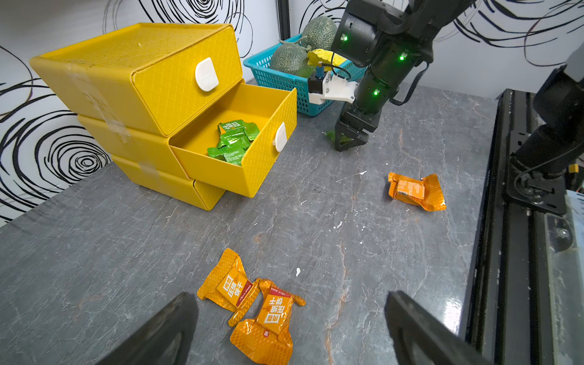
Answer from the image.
how far do the fingers have to go forward to get to the packet near x=228, y=288
Answer in a sentence.
In the pointing direction, the distance still to close between the jaws and the packet near x=228, y=288 is 11.8 cm.
how far do the fingers have to go forward to get to the yellow drawer near x=262, y=105
Answer in a sentence.
In the pointing direction, the distance still to close between the jaws and the yellow drawer near x=262, y=105 is 34.9 cm.
Measure the sideways offset of the packet near x=228, y=288 from the jaws. Answer in a sentence.
Laterally, the packet near x=228, y=288 lies away from the gripper tips by 8.1 cm left.
vertical offset of the yellow drawer near x=262, y=105 from the tool axis in the gripper frame? Answer in a sentence.
In the eye-in-hand camera, the up/down gap between the gripper's aim and the yellow drawer near x=262, y=105 is 3.8 cm up.
You're trying to reach the yellow drawer near x=262, y=105. Move left or right? Answer in a sentence.
With respect to the fingers, the yellow drawer near x=262, y=105 is located on the left.
